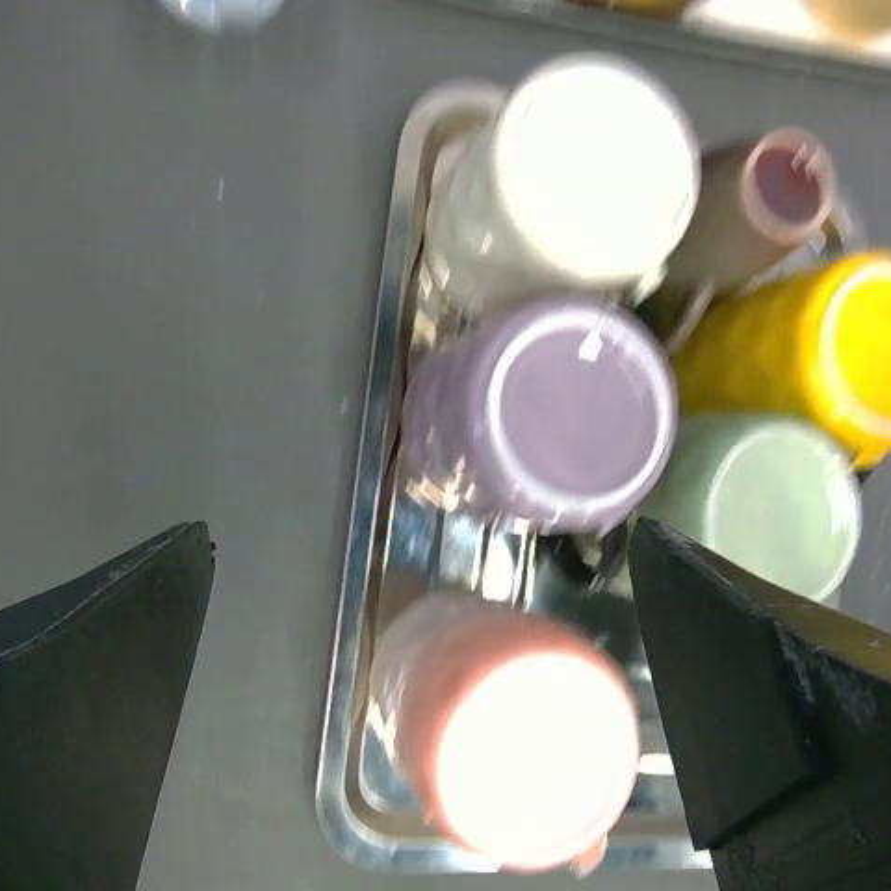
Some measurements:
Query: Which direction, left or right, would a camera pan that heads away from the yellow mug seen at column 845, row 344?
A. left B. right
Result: A
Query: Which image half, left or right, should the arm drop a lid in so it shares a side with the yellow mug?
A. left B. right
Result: B
